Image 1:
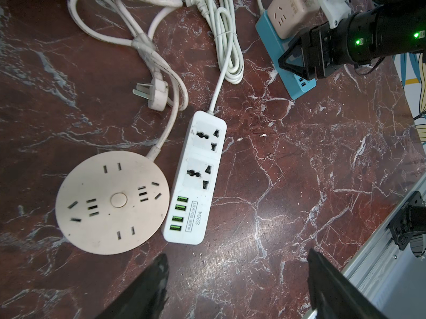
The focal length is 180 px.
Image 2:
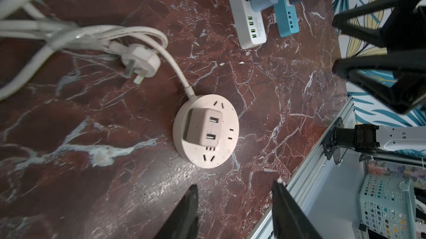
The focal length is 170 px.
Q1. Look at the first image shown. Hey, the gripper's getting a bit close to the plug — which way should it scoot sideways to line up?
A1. Right.

